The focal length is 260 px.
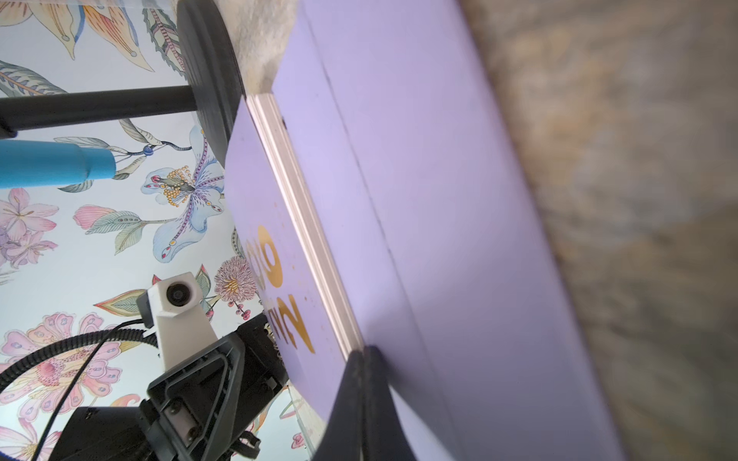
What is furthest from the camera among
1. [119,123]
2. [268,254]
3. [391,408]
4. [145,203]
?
[145,203]

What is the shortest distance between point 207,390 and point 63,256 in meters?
0.375

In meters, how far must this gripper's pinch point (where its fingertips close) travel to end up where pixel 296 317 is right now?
0.058

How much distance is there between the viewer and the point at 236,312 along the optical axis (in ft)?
1.705

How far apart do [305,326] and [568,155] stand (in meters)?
0.125

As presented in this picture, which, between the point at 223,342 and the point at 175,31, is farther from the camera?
the point at 175,31

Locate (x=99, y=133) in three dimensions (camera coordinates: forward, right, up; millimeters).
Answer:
(365, -369, 115)

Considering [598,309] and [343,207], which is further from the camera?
[343,207]

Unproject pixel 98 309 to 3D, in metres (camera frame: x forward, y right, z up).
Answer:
(0.401, -0.407, -0.128)

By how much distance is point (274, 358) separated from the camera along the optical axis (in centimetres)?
22.7

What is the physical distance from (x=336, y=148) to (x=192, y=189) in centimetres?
45.7

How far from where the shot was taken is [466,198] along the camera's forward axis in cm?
4.7

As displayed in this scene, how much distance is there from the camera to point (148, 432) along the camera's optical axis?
173mm

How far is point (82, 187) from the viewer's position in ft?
1.198

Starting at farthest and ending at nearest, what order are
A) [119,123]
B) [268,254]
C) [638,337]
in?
1. [119,123]
2. [268,254]
3. [638,337]

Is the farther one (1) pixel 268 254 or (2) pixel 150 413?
(2) pixel 150 413

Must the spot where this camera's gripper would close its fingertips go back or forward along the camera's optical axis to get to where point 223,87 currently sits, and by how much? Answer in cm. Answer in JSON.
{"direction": "forward", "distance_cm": 5.7}

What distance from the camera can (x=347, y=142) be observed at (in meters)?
0.070

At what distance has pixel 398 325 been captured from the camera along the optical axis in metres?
0.075

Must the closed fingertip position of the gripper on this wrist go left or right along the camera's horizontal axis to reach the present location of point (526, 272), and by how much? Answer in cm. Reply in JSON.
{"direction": "right", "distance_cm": 2.7}

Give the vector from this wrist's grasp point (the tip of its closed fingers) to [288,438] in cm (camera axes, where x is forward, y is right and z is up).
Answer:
(52.3, -17.2, -43.7)

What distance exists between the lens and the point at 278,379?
0.733 ft

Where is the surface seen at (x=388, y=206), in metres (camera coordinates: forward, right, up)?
(0.064, 0.007, 0.004)

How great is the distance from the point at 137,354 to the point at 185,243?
0.193 metres

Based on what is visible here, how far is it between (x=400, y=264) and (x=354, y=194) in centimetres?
2.3

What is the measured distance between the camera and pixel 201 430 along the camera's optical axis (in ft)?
0.546

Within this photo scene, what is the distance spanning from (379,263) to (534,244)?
1.61 inches
